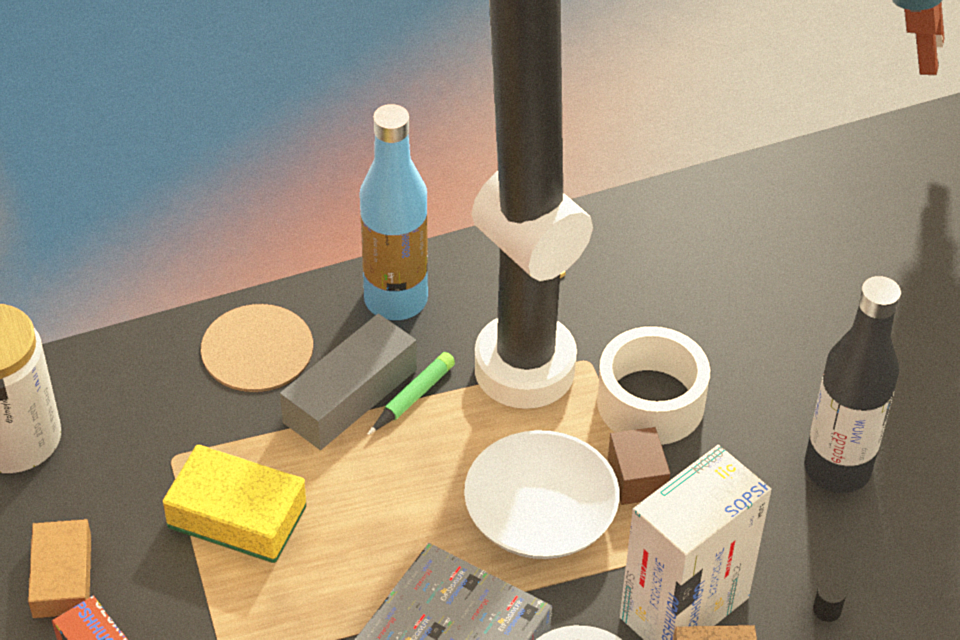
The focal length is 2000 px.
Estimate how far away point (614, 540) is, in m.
1.71
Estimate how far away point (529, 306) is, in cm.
172.1
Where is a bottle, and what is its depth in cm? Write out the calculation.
Location: (855, 394)
Edge pixels: (823, 375), (893, 393)
Size in pixels = √((893 − 823)² + (393 − 375)²) = 72 px
True size ≈ 5.9 cm
Depth = focal length × true size / size in pixels = 2000 × 5.9 / 72 = 163.9 cm
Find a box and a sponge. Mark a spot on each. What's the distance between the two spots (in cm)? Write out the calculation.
Box: pixel (59, 567), depth ≈ 165.4 cm
Sponge: pixel (235, 503), depth ≈ 168.0 cm
Difference in the image plane ≈ 15.1 cm
Depth difference = 168.0 − 165.4 = 2.6 cm
Total distance = √(difference in the image plane² + depth difference²) = √(15.1² + 2.6²) = 15.3 cm
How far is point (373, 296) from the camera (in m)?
1.86
